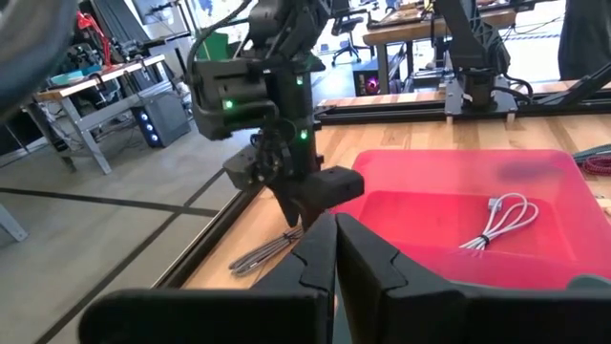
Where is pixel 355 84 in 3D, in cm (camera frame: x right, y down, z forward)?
(42.5, -80.3, 273.0)

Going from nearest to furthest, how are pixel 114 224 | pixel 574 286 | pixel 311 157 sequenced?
pixel 574 286
pixel 311 157
pixel 114 224

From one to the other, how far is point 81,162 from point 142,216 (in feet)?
7.121

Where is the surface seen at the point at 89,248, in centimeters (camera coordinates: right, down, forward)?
(-158.3, 53.2, 222.0)

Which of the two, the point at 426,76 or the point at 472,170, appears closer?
the point at 472,170

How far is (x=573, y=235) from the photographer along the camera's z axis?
341 mm

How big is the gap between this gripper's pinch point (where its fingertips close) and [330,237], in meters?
0.025

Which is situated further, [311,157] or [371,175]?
[371,175]

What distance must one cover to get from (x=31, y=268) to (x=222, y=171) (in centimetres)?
151.5

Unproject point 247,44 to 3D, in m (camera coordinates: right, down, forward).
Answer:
(-0.065, -0.142, 0.334)

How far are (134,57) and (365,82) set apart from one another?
2852mm

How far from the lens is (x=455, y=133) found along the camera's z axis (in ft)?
1.990

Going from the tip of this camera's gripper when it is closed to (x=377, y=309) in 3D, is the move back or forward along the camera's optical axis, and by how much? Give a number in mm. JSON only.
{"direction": "back", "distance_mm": 47}

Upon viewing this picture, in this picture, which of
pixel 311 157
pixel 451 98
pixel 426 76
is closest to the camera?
pixel 311 157

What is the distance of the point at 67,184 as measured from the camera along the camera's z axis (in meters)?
3.357

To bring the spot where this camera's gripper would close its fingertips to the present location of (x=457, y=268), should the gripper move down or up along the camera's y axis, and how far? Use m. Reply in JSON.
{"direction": "down", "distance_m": 0.066}

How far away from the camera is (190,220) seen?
2247mm

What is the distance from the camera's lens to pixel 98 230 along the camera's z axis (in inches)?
94.41

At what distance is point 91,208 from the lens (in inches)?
108.10

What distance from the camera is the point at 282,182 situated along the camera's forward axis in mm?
356

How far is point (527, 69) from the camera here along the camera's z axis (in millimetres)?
3031

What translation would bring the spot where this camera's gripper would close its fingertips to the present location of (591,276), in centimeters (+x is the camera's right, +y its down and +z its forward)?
(19.6, 5.4, 11.3)

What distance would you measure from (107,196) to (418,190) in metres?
3.197

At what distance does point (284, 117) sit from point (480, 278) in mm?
246

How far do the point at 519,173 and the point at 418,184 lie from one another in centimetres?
13.1

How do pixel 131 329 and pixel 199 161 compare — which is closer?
pixel 131 329

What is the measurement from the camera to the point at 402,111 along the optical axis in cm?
71.5
